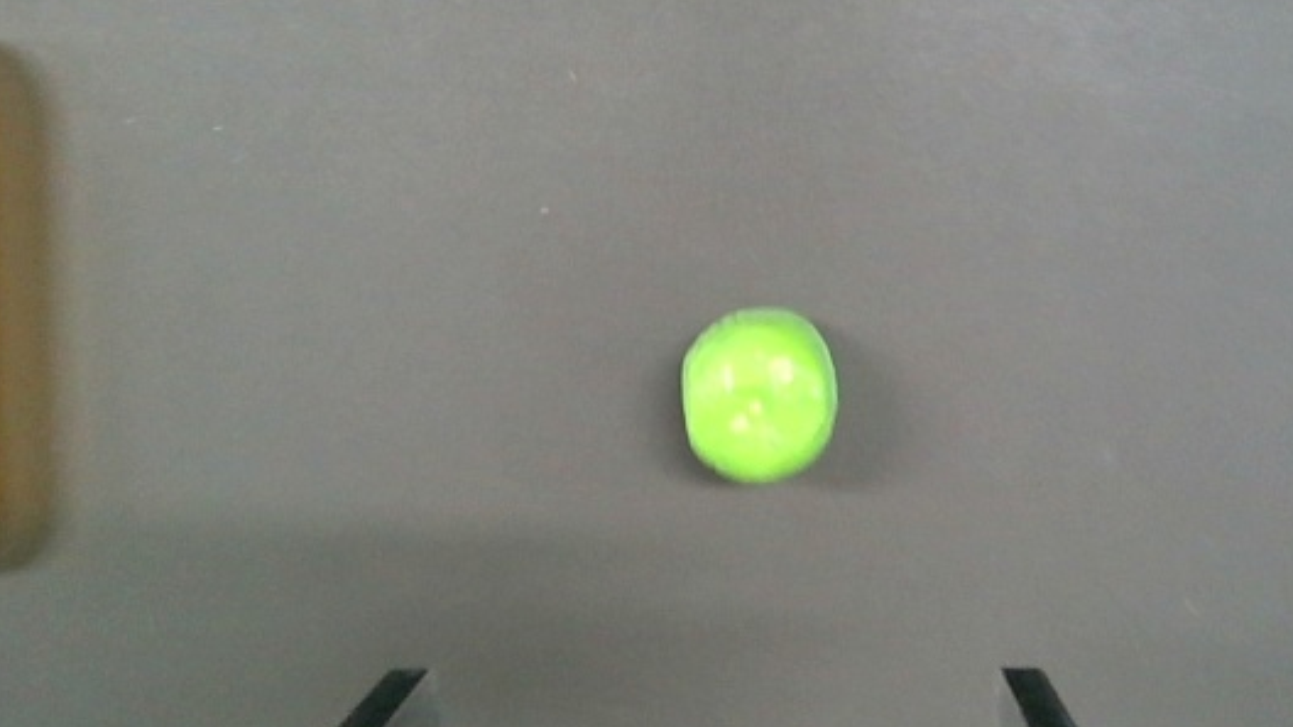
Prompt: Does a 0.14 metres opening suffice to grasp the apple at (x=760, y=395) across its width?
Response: Yep

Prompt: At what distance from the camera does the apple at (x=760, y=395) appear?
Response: 398 millimetres

